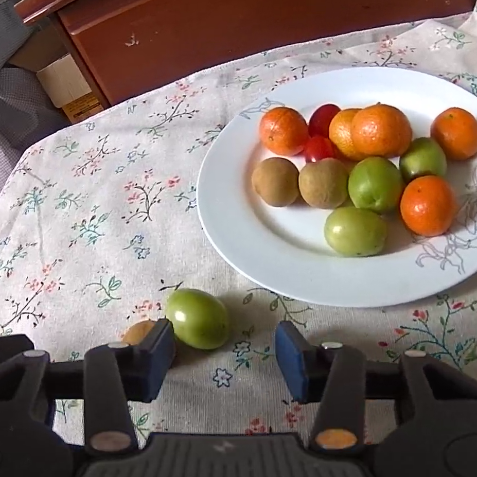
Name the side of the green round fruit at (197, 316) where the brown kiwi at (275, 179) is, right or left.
right
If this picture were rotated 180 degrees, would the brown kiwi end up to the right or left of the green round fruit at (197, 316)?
left
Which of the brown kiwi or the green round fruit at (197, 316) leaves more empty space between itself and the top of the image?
the green round fruit
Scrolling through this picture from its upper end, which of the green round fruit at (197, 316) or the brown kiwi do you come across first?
the brown kiwi
